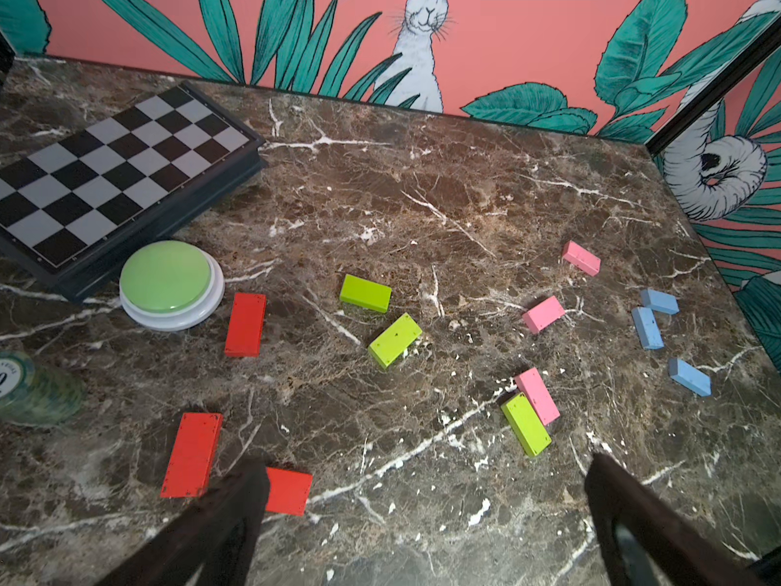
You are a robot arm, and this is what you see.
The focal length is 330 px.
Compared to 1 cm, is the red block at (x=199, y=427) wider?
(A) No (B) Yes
B
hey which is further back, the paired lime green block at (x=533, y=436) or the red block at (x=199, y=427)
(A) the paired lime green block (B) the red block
A
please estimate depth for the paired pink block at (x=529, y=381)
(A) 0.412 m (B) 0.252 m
A
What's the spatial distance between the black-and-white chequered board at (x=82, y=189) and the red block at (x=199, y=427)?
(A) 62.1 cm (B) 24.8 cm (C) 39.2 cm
B
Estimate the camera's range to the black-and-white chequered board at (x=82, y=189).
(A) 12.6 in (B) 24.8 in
A
